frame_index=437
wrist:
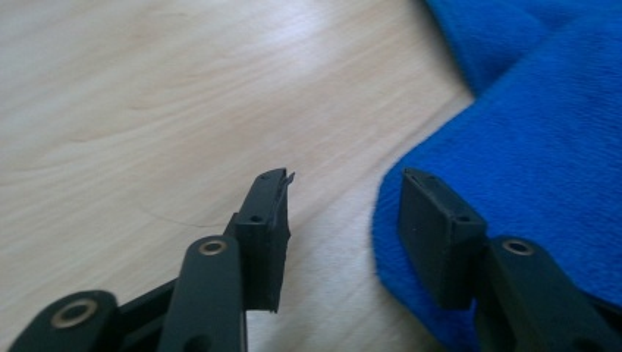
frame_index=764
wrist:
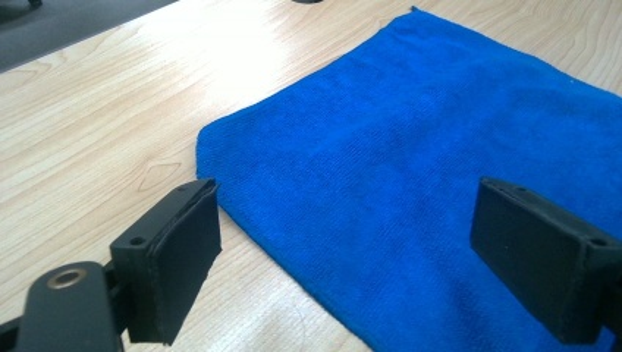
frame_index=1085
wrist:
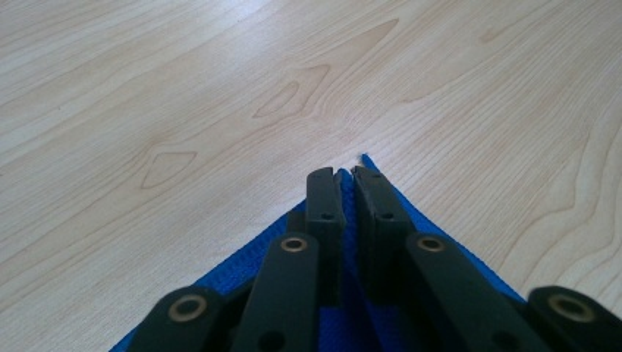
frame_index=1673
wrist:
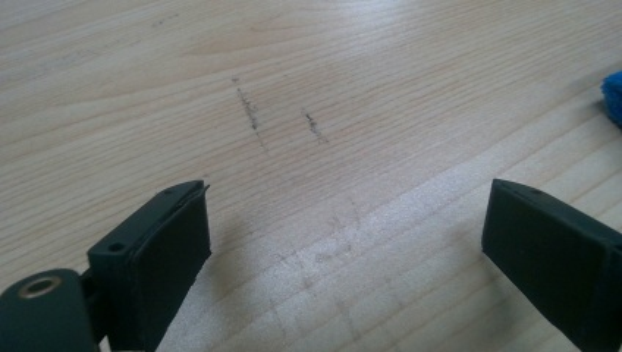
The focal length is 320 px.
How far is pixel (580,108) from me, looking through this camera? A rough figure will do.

About 5 in

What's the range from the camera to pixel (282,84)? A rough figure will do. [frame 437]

About 6 in

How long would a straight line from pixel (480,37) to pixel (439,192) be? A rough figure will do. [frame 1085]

About 5 in

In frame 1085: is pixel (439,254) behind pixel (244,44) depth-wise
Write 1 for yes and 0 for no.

0

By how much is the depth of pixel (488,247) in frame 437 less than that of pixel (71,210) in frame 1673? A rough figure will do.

2 in

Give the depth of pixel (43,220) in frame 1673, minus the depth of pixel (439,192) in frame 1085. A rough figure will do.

-2 in

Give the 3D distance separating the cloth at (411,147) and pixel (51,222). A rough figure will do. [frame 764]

About 9 in

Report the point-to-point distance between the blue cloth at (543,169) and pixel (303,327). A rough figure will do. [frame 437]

About 4 in

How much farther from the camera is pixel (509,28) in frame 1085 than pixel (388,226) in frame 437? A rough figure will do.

5 in

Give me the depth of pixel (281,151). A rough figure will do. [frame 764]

About 9 in

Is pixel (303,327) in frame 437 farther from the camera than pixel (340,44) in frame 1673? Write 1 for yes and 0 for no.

0

